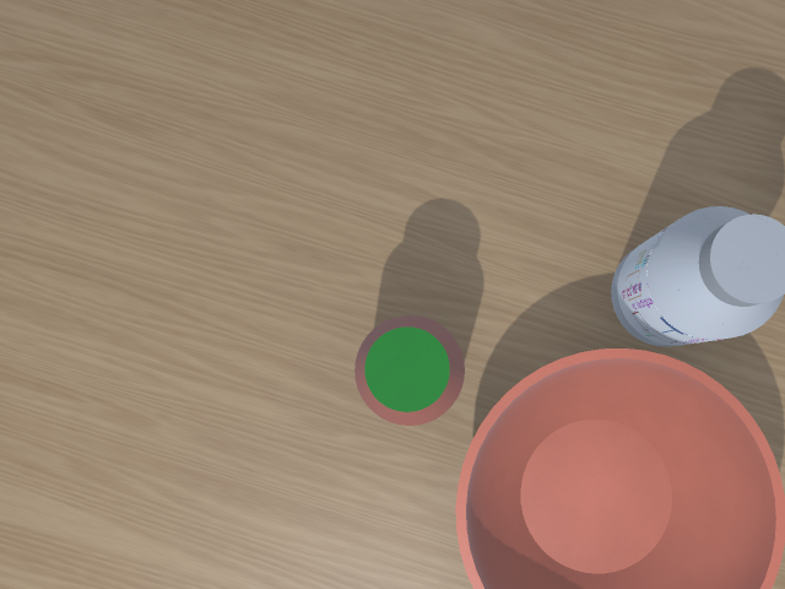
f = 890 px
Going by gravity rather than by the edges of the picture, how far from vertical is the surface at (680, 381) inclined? Roughly 14 deg
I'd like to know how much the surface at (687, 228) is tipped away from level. Roughly 63 deg
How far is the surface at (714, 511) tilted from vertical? Roughly 32 deg
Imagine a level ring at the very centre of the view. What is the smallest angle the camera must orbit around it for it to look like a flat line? Roughly 84 deg
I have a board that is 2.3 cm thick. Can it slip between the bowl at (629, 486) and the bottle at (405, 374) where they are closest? No
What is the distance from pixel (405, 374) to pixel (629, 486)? Roughly 14.2 cm
